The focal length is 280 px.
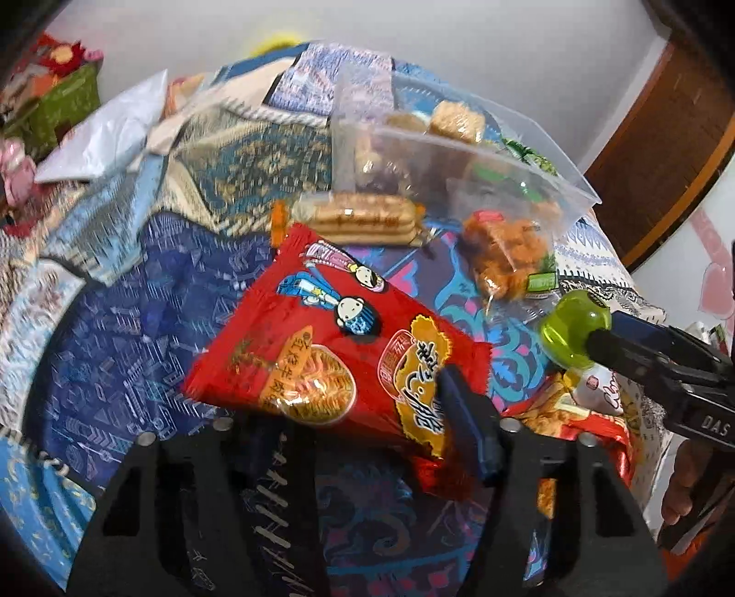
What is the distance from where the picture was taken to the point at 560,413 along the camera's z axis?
0.094m

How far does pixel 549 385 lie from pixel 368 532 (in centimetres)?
11.9

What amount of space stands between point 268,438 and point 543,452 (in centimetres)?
8.1

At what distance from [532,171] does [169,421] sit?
10.54 inches

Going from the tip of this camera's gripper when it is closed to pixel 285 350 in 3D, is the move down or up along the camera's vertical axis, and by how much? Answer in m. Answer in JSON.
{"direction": "up", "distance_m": 0.020}

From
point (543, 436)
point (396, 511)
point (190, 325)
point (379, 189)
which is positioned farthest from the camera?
point (379, 189)

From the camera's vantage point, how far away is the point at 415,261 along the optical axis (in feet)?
0.583

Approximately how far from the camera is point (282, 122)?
0.264 meters

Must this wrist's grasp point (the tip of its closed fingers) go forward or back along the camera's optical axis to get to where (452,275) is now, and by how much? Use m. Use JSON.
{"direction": "forward", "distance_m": 0.048}

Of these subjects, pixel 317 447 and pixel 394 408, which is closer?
pixel 394 408

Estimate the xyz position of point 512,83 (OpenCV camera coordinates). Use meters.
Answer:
(0.785, -1.161, 1.058)

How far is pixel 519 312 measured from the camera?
0.167 m

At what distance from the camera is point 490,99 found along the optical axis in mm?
1162

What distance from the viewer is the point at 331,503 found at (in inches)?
3.51

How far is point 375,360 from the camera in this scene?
8.5cm

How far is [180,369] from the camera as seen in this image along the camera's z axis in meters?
0.106

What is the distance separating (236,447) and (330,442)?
0.155 feet

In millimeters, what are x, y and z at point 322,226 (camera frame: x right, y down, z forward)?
(-27, -41, 161)

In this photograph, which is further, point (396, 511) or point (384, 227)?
point (384, 227)

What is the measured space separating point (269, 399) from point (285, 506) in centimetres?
6.1

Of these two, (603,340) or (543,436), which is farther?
(603,340)

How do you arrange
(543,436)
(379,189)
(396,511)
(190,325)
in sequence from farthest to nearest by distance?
(379,189), (190,325), (396,511), (543,436)

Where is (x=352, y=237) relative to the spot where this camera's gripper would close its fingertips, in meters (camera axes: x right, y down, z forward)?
(-0.009, -0.070, 0.038)

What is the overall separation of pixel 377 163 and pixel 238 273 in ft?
0.356

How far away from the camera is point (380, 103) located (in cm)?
27.4

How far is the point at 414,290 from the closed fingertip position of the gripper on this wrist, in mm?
57

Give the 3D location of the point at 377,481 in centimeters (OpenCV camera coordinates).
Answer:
(0.4, 7.5, 9.8)
